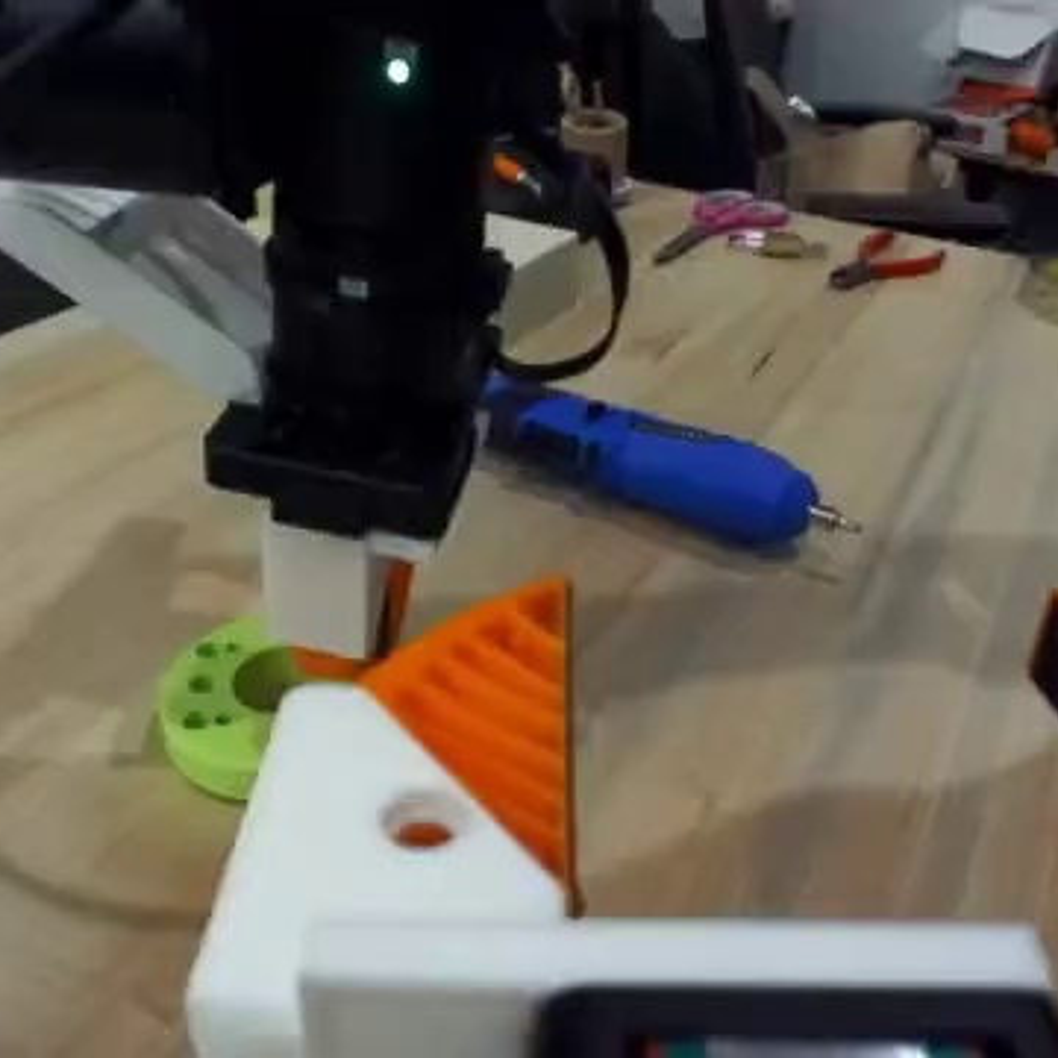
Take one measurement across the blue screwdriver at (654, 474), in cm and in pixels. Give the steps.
Physical span ≈ 4.4 cm
Opposite edges: (643, 510), (672, 423)
Apparent span = √((672 − 643)² + (510 − 423)²) = 92 px
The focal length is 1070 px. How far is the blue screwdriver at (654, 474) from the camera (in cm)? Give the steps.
Depth = focal length × physical span / apparent span = 1070 × 4.4 / 92 = 51.2 cm
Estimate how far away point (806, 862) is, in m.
0.358
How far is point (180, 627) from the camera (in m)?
0.443
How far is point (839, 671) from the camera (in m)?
0.441
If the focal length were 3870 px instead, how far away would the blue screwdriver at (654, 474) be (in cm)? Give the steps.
Depth = focal length × physical span / apparent span = 3870 × 4.4 / 92 = 185.1 cm
